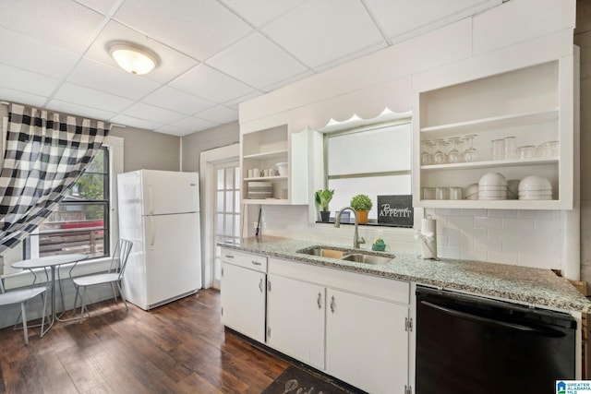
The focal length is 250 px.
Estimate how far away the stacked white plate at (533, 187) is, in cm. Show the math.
Edges: (518, 188), (552, 187)
Real size ≈ 20.4 cm
Size in pixels = √((552 - 518)² + (188 - 187)²) = 34 px
Depth = focal length × real size / size in pixels = 250 × 20.4 / 34 = 150.0 cm
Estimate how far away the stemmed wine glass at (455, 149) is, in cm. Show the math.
Edges: (453, 137), (454, 163)
Real size ≈ 18.5 cm
Size in pixels = √((454 - 453)² + (163 - 137)²) = 26 px
Depth = focal length × real size / size in pixels = 250 × 18.5 / 26 = 177.9 cm
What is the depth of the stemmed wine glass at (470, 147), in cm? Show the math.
Edges: (469, 134), (470, 162)
Real size ≈ 18.8 cm
Size in pixels = √((470 - 469)² + (162 - 134)²) = 28 px
Depth = focal length × real size / size in pixels = 250 × 18.8 / 28 = 167.9 cm
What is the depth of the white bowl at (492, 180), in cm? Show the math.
Edges: (478, 180), (507, 180)
Real size ≈ 18.0 cm
Size in pixels = 507 - 478 = 29 px
Depth = focal length × real size / size in pixels = 250 × 18.0 / 29 = 155.2 cm
